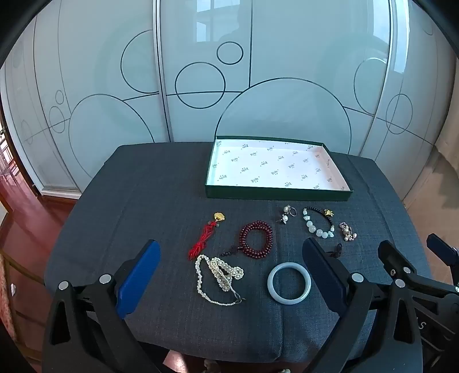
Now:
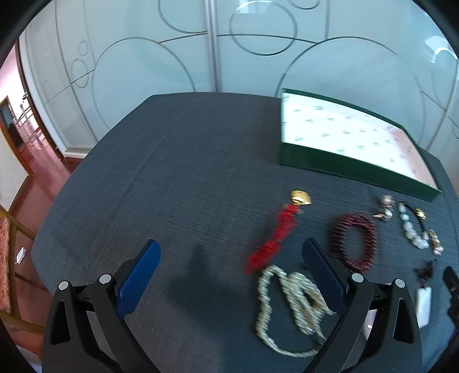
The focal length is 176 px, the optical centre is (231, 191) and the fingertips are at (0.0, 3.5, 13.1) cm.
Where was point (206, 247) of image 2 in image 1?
[168, 250]
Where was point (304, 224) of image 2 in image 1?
[220, 232]
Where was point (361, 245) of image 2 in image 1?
[261, 240]
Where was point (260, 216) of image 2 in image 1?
[195, 230]
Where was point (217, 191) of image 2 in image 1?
[171, 219]
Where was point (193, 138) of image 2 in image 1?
[154, 185]
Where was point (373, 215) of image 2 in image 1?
[275, 221]
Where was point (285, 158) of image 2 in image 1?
[209, 194]
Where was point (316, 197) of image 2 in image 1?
[230, 215]
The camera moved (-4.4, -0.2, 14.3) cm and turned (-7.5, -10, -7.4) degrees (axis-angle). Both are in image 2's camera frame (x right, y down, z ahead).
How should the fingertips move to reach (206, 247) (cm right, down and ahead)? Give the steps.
Same point in image 1: (168, 250)
Lens distortion: too large to triangulate
Depth by eye ≈ 15.6 cm
Right of the camera = (x - centre x) × depth / focal length = (206 - 231) × 15.6 / 176 = -2.2 cm
Down from the camera = (y - centre y) × depth / focal length = (247 - 191) × 15.6 / 176 = 5.0 cm
Offset = (right, down, depth) - fingertips = (-2.2, 5.0, 15.6) - (0.0, 3.5, 13.1) = (-2.2, 1.5, 2.5) cm
Between the fingers? no
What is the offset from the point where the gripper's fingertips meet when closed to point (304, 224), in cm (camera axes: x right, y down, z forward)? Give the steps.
Same point in image 1: (220, 232)
Lens distortion: too large to triangulate
Depth by eye ≈ 16.4 cm
Right of the camera ≈ 7.4 cm
Down from the camera ≈ 3.3 cm
Offset = (right, down, depth) - fingertips = (7.4, 3.3, 16.4) - (0.0, 3.5, 13.1) = (7.4, -0.2, 3.3) cm
Between the fingers? no
